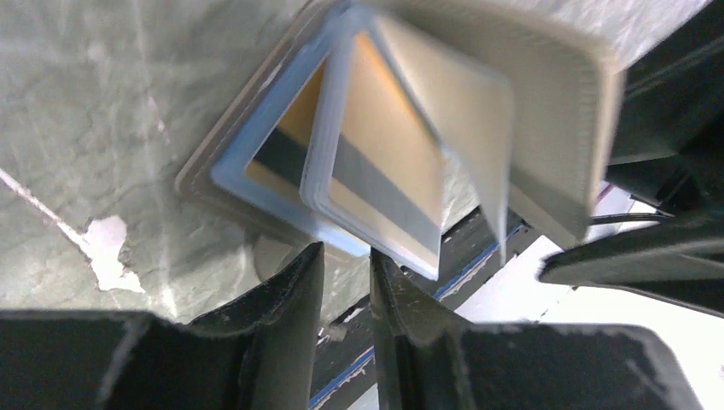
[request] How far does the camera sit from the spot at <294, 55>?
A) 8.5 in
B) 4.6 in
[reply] B) 4.6 in
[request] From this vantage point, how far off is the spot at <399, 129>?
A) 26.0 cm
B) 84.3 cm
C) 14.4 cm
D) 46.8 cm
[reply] C) 14.4 cm
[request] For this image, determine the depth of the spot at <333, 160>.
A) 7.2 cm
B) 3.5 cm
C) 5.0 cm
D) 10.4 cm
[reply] D) 10.4 cm
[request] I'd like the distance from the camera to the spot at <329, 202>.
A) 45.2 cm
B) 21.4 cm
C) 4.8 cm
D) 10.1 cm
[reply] D) 10.1 cm
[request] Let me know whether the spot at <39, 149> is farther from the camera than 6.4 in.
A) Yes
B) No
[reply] B) No
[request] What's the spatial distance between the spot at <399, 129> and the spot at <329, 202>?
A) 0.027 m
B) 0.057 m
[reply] B) 0.057 m
